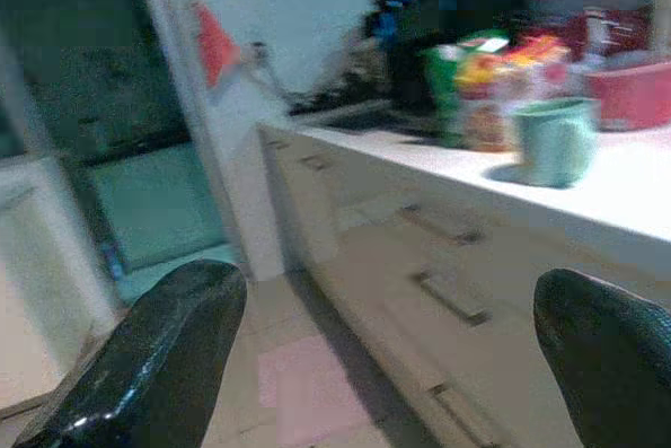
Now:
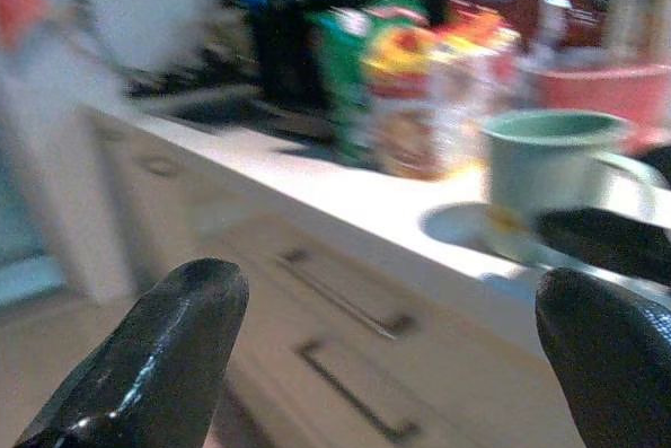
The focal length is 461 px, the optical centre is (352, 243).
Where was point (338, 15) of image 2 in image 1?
[440, 49]
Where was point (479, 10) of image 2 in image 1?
[541, 35]
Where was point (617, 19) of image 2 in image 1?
[659, 28]
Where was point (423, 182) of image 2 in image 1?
[496, 153]
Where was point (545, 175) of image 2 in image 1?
[538, 133]
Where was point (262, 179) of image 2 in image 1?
[389, 159]
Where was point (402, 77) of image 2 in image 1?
[479, 86]
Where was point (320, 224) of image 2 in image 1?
[424, 182]
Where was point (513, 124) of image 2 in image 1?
[533, 108]
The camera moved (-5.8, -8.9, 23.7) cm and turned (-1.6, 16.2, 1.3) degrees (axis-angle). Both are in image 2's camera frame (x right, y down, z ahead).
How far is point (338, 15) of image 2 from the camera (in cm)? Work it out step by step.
In image 1: (440, 49)
Lens distortion: small
Without the rotation = (440, 49) rotated by (1.6, -16.2, -1.3) degrees = (304, 36)
Parallax in x = 304 − 338 = -34 px
Pixels from centre = 304 − 352 = -48 px
Depth = (focal length × move right − pixels from centre × move ahead) ÷ parallax = (461 × (-5.8) − (-48) × 23.7) ÷ (-34) = (-2673.8 − (-1137.6)) ÷ (-34) = -1536.2 ÷ (-34) = 45.2 cm
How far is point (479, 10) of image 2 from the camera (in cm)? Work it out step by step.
In image 1: (541, 35)
Lens distortion: small
Without the rotation = (541, 35) rotated by (1.6, -16.2, -1.3) degrees = (398, 32)
Parallax in x = 398 − 479 = -81 px
Pixels from centre = 398 − 352 = 46 px
Depth = (focal length × move right − pixels from centre × move ahead) ÷ parallax = (461 × (-5.8) − 46 × 23.7) ÷ (-81) = (-2673.8 − 1090.2) ÷ (-81) = -3764 ÷ (-81) = 46.5 cm
